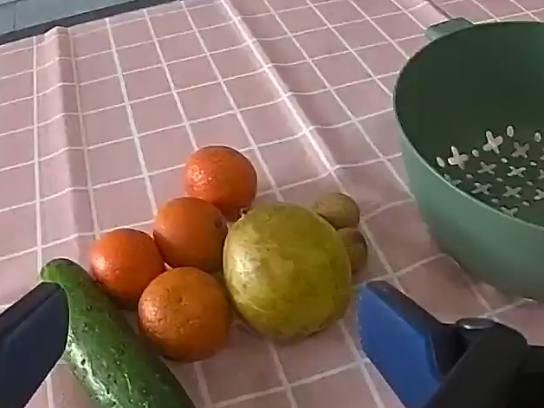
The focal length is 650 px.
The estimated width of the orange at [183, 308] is 4.6 cm.
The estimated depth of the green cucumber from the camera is 27.8 cm.
